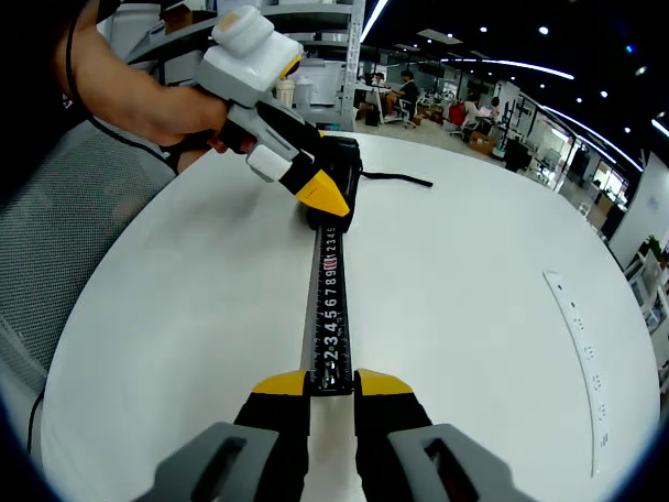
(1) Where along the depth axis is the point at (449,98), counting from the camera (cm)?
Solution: 409.7 centimetres.
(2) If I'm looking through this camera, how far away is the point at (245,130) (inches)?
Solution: 5.9 inches.
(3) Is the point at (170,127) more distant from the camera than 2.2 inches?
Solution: Yes.
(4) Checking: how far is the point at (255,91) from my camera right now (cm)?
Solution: 12.8 centimetres.
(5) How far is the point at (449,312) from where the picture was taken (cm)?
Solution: 17.6 centimetres.
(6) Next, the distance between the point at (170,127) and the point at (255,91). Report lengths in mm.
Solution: 76 millimetres.
